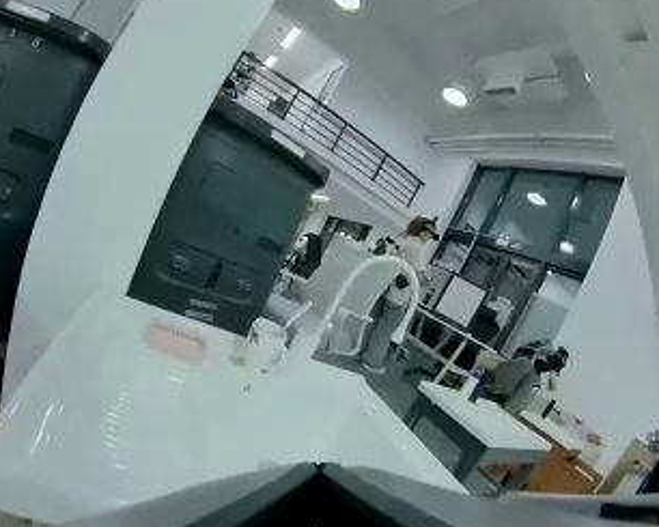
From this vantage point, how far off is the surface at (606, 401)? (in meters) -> Roughly 3.60 metres from the viewpoint.
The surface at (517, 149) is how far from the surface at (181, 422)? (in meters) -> Approximately 7.47 metres.
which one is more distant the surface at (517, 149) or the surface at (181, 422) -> The surface at (517, 149) sits farther back.
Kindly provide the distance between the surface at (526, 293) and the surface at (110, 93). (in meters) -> Approximately 6.49 metres.
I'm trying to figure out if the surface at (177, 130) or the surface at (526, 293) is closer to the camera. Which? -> Looks like the surface at (177, 130).
